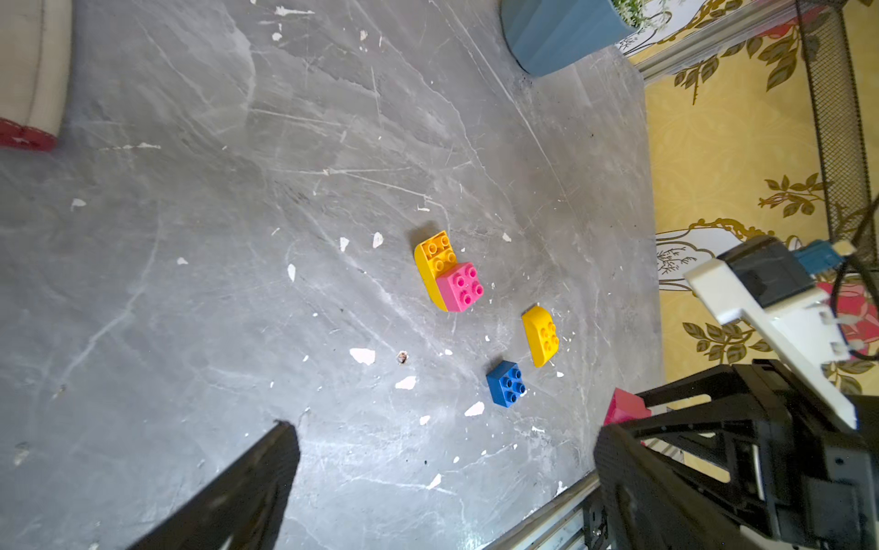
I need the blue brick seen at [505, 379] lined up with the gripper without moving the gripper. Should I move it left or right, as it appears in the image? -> left
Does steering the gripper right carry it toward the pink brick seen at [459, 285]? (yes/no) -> Yes.
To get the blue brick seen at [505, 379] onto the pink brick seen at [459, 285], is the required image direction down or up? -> up
